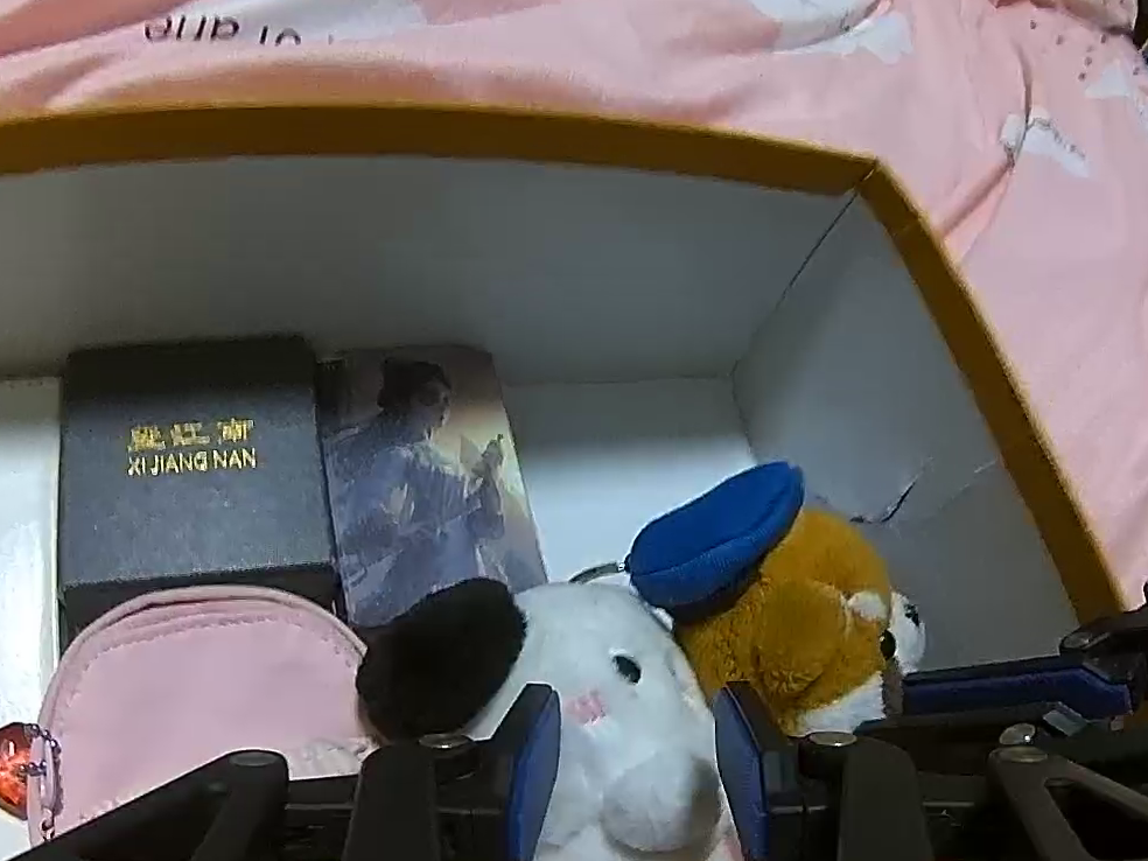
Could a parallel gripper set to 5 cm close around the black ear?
yes
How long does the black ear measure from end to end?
close to 3.8 cm
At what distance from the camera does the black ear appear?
Estimated at 16.1 cm.
